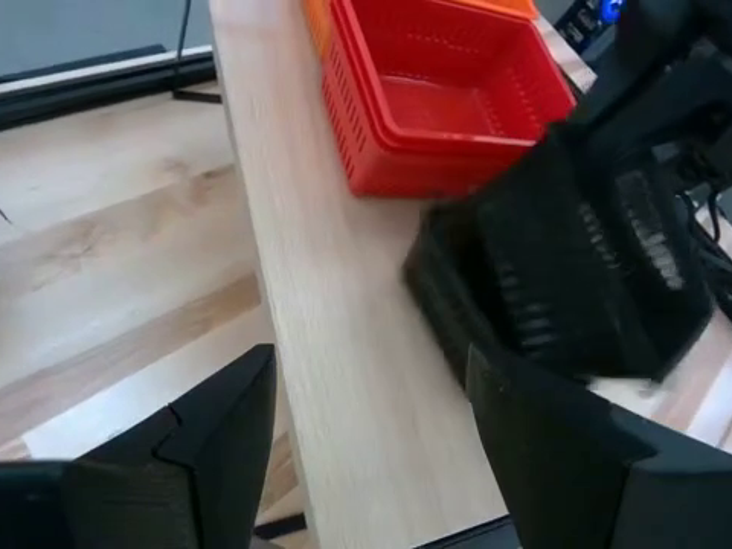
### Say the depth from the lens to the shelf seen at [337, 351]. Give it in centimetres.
~25.3 centimetres

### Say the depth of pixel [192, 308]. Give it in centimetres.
~37.9 centimetres

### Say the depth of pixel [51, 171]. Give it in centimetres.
~37.5 centimetres

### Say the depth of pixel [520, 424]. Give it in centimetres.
~8.4 centimetres

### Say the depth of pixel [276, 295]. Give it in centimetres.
~25.2 centimetres

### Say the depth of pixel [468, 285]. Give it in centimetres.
~24.8 centimetres

